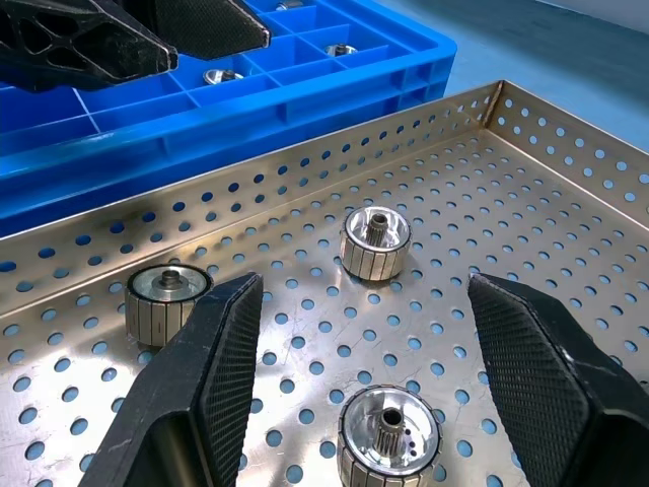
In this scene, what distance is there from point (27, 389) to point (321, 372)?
11.8 cm

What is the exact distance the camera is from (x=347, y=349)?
0.584 ft

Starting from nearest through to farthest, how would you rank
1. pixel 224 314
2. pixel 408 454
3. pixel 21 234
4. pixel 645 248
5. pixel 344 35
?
pixel 224 314
pixel 408 454
pixel 21 234
pixel 645 248
pixel 344 35

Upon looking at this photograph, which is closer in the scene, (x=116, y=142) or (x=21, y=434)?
(x=21, y=434)

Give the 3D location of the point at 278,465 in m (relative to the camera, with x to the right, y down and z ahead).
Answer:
(-0.015, 0.081, 0.143)

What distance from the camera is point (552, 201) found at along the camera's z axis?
25.8cm

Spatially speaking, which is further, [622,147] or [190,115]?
[622,147]

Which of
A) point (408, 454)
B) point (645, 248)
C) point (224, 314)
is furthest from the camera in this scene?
point (645, 248)

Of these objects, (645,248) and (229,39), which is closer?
(229,39)

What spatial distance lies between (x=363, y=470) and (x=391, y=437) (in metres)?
0.014

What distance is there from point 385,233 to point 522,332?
127mm

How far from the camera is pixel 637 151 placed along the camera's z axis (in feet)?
0.822

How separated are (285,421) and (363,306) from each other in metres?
0.065

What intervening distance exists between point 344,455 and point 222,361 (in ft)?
0.295

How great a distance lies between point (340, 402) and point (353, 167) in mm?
149

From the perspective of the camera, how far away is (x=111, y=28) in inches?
4.13

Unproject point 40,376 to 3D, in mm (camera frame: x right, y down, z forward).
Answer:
(-114, 55, 159)

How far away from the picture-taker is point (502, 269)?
215 millimetres

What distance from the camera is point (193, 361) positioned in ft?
0.215

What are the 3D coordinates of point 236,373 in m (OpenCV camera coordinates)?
(-0.016, 0.025, 0.077)

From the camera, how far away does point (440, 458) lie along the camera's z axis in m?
0.146

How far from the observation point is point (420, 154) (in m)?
0.281

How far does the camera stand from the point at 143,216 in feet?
0.636
